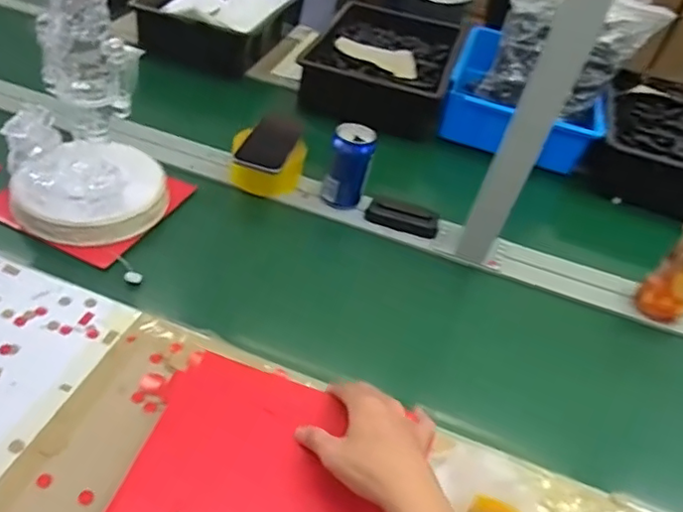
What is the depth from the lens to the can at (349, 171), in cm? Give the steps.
Edges: (358, 123), (337, 209)
Physical span across the line of sight ≈ 12.9 cm
Apparent span = sqrt((358 - 337)^2 + (209 - 123)^2) = 89 px
Focal length ≈ 590 px
Depth = focal length * physical span / apparent span = 590 * 12.9 / 89 = 85.5 cm
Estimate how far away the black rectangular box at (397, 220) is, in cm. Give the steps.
Edges: (365, 209), (438, 229)
Physical span across the line of sight ≈ 11.2 cm
Apparent span = sqrt((438 - 365)^2 + (229 - 209)^2) = 76 px
Depth = focal length * physical span / apparent span = 590 * 11.2 / 76 = 86.9 cm
